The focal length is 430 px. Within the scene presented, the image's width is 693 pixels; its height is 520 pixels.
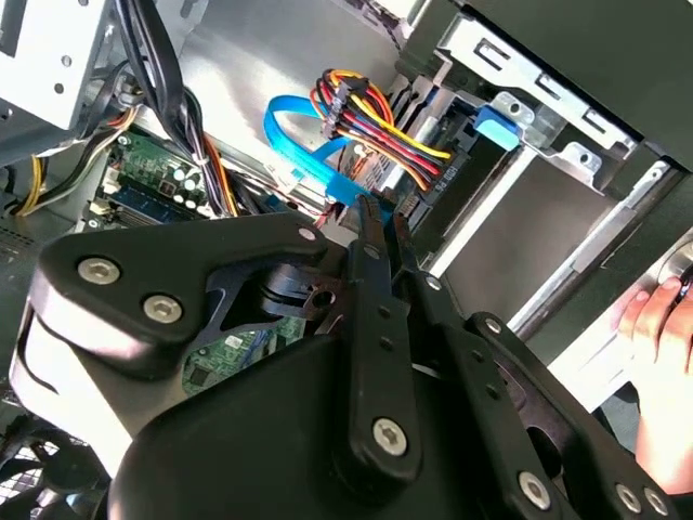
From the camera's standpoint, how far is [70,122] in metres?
0.152

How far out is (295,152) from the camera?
0.169 m

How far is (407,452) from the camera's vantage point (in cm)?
6.5

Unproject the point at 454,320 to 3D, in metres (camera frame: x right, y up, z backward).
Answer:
(0.030, -0.017, -0.117)

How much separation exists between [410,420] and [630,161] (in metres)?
0.142

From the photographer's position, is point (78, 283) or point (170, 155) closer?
point (78, 283)

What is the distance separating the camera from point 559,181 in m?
0.237

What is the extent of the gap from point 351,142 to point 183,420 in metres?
0.220

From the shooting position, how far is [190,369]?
0.394 metres

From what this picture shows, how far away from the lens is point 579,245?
0.174 metres

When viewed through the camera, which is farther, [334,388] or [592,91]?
[592,91]

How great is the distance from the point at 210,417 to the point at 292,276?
0.054 m

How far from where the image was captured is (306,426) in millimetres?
70

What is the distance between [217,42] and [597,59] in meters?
0.239

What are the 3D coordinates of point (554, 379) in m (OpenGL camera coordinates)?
(0.054, -0.032, -0.110)

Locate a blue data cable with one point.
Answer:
(295, 154)

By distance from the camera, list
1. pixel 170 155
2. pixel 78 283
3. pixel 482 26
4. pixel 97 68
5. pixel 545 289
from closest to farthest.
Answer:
pixel 78 283
pixel 482 26
pixel 545 289
pixel 97 68
pixel 170 155

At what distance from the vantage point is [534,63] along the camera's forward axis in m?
0.139
